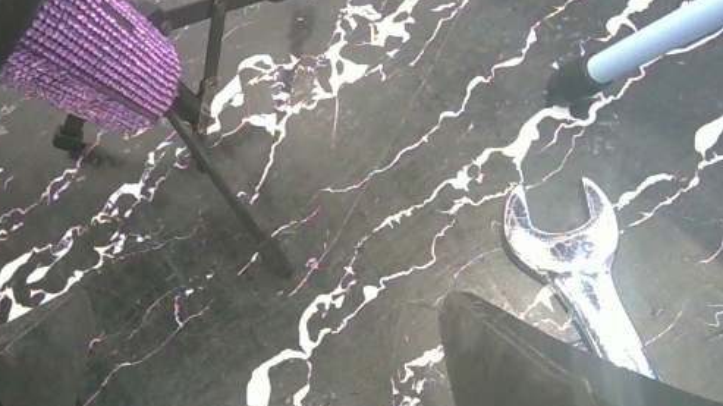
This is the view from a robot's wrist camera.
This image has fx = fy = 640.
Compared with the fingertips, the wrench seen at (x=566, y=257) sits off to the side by 131 mm to the right.
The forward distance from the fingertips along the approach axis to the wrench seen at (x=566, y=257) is 82 mm.
